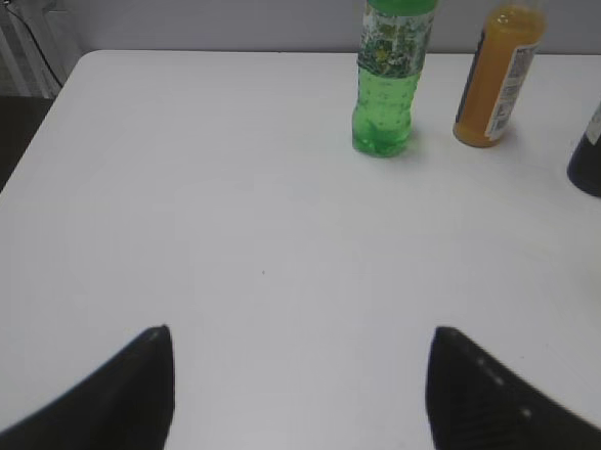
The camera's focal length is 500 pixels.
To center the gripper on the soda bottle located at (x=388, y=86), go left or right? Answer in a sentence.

Compared with the jaws, the soda bottle located at (x=388, y=86) is off to the right.

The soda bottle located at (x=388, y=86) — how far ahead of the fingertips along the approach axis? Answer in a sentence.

The forward offset of the soda bottle located at (x=388, y=86) from the gripper's fingertips along the approach axis is 34.6 cm.

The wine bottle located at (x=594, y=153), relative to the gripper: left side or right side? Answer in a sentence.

From the hand's current position, the wine bottle located at (x=594, y=153) is to the right.

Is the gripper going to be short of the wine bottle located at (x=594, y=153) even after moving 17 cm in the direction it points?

Yes.

